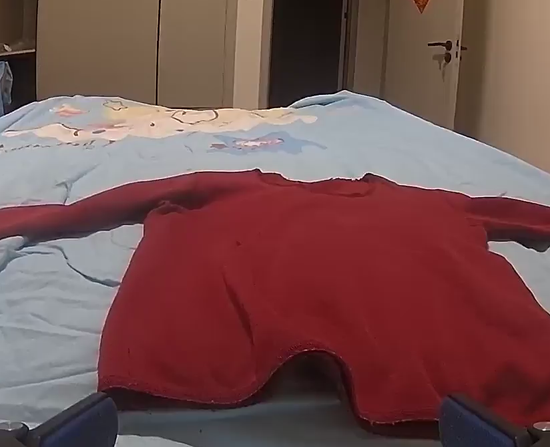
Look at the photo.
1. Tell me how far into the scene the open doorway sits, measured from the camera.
About 4.74 metres.
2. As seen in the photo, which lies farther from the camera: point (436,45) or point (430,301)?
Point (436,45).
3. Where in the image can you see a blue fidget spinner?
I don't see the blue fidget spinner anywhere in the frame.
